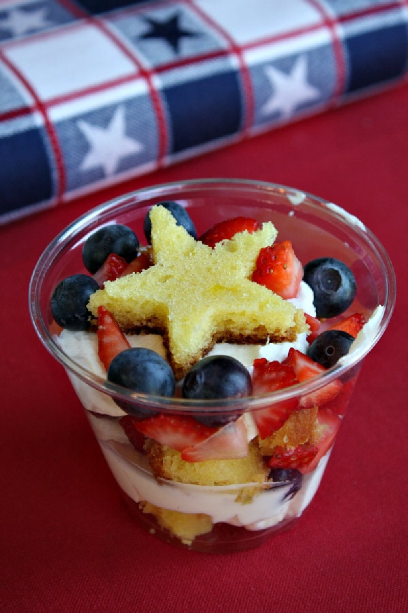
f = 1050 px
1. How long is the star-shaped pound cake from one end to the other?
Roughly 0.051 meters at its longest.
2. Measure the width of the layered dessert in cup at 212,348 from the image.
0.093 meters
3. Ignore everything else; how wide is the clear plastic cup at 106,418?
Around 0.096 meters across.
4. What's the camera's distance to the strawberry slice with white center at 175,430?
I'd say 0.240 meters.
